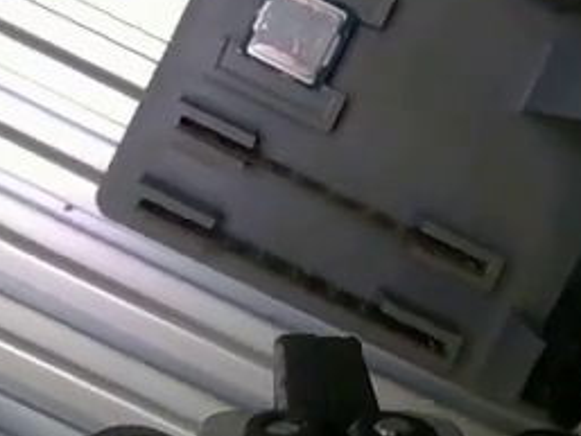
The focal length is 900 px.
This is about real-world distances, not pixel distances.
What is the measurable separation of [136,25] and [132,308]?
0.396 feet

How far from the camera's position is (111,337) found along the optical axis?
0.389 metres

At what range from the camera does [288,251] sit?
14.79 inches

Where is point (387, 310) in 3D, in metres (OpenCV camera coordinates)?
(0.039, 0.036, 0.366)

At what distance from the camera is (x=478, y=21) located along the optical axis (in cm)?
36.5

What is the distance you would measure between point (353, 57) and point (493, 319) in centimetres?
12.4

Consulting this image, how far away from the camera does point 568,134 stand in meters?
0.374

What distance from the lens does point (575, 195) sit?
1.240 ft

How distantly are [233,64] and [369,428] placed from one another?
0.829 feet

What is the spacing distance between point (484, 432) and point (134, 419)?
151mm

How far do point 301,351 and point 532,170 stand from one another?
9.43 inches

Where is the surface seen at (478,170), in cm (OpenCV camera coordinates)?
(7.8, -2.0, 37.4)

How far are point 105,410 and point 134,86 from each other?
0.140 meters

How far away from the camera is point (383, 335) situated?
0.377m

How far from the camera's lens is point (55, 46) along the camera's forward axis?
37.0cm

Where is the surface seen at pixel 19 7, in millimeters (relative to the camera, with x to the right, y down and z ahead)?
(-114, -88, 364)

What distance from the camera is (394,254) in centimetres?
37.8

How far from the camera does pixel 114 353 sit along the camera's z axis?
39.0 centimetres

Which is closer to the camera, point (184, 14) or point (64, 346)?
point (184, 14)
